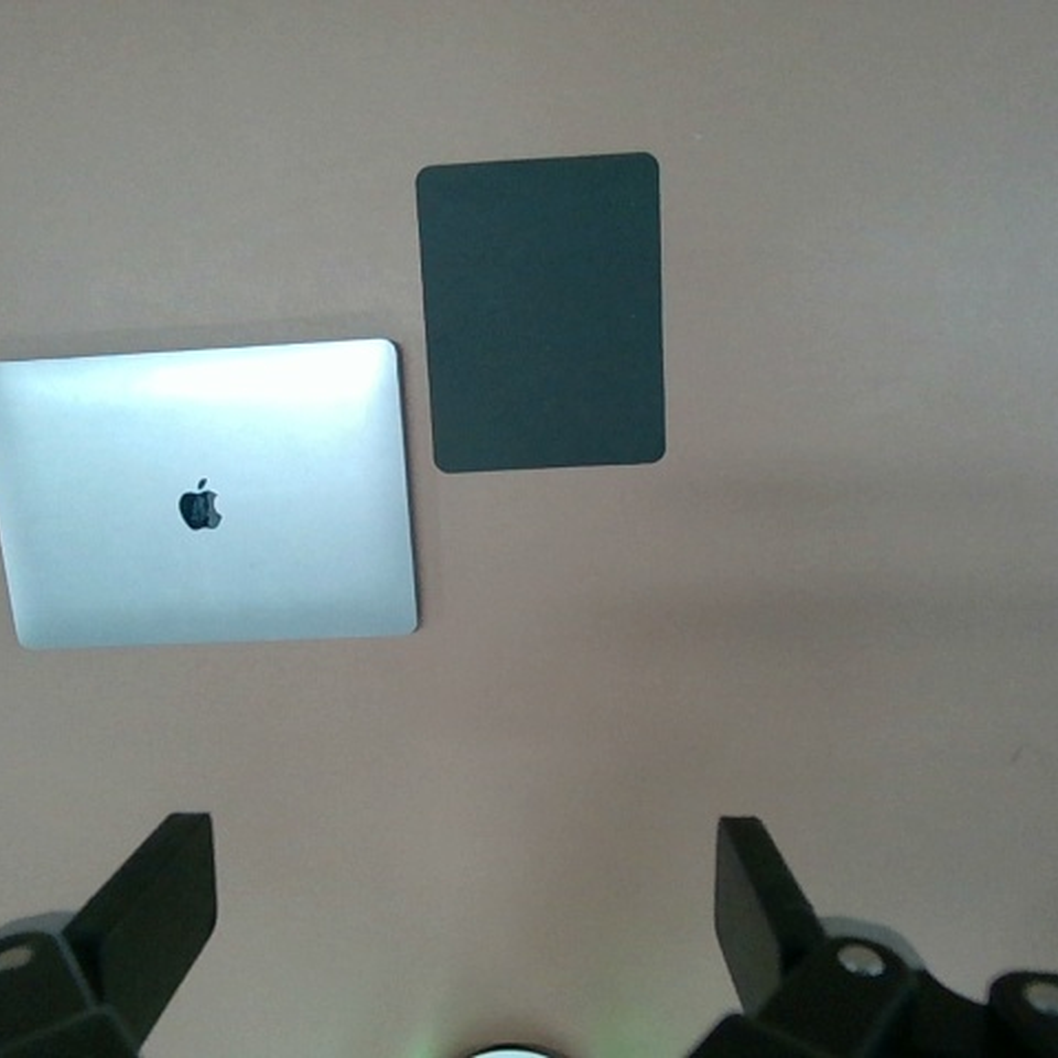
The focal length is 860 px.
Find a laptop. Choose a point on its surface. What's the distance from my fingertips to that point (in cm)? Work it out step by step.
Where the fingertips would meet: at (464, 861), depth ≈ 16.4 cm
Laptop: at (206, 494), depth ≈ 61.4 cm
Forward = object depth − fingertip depth = 61.4 − 16.4 = 45.0 cm
Right of the fingertips ≈ -21.4 cm
Down from the fingertips ≈ -9.4 cm
Straight-line distance = √(forward² + right² + down²) = √(45.0² + (-21.4)² + (-9.4)²) = 50.7 cm
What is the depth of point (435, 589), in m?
0.630
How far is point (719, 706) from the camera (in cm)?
64.1
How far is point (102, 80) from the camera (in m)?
0.571
